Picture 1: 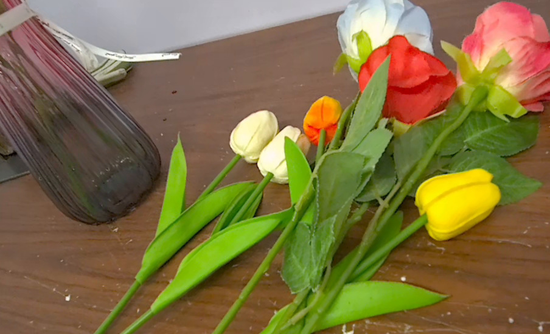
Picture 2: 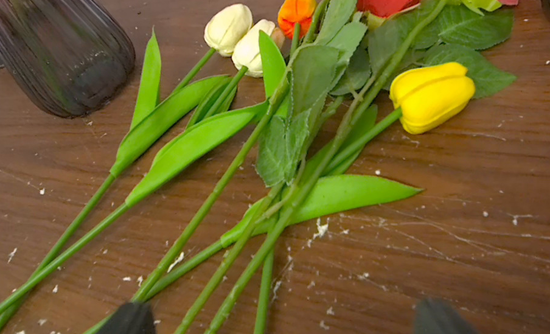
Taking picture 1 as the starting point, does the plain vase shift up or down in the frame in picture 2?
up
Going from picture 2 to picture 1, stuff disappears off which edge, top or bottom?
bottom
